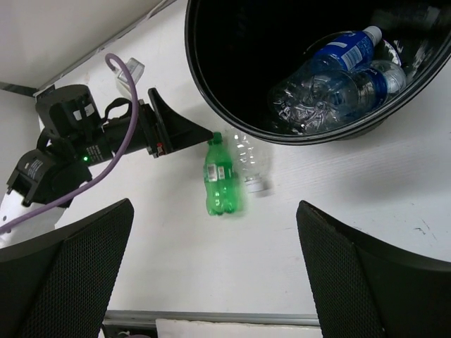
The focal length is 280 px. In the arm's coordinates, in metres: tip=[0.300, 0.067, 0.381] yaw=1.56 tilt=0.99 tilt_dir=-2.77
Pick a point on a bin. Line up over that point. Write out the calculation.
Bin: pixel (244, 45)
Spot straight below the gripper: (329, 183)
Gap right in the picture ~ -0.076 m
Gap up in the picture ~ 0.181 m
Picture right, in the arm's axes = (cos(yaw), sin(yaw)) = (cos(1.56), sin(1.56)) = (0.011, 1.000)
Picture up, in the arm's axes = (-sin(yaw), cos(yaw)) = (-1.000, 0.011)
Move = gap right * picture right + gap up * picture up = -0.076 * (0.011, 1.000) + 0.181 * (-1.000, 0.011) = (-0.182, -0.074) m
New position = tip + move = (0.300, 0.067) + (-0.182, -0.074) = (0.118, -0.007) m
Distance to move = sqrt((-0.182)**2 + (-0.074)**2) = 0.196 m
Lined up before the move (within 0.02 m)? 0.196 >= 0.02, so no
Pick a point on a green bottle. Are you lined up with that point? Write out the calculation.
Green bottle: pixel (220, 177)
Spot straight below the gripper: (329, 183)
Gap right in the picture ~ -0.189 m
Gap up in the picture ~ 0.007 m
Picture right, in the arm's axes = (cos(yaw), sin(yaw)) = (cos(1.56), sin(1.56)) = (0.011, 1.000)
Picture up, in the arm's axes = (-sin(yaw), cos(yaw)) = (-1.000, 0.011)
Move = gap right * picture right + gap up * picture up = -0.189 * (0.011, 1.000) + 0.007 * (-1.000, 0.011) = (-0.009, -0.189) m
New position = tip + move = (0.300, 0.067) + (-0.009, -0.189) = (0.291, -0.122) m
Distance to move = sqrt((-0.009)**2 + (-0.189)**2) = 0.189 m
Lined up (within 0.02 m)? 0.189 >= 0.02, so no
